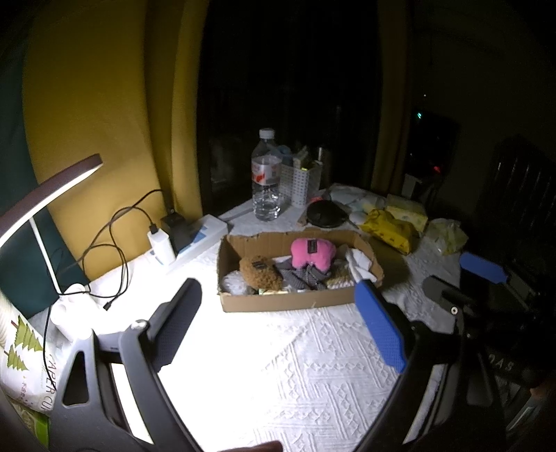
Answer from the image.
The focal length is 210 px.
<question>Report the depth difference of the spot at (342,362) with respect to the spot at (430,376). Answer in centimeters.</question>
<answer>21.0 centimeters</answer>
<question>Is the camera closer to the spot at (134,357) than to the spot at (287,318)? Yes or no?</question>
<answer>yes</answer>
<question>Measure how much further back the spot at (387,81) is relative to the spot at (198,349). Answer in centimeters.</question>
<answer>36.8 centimeters</answer>
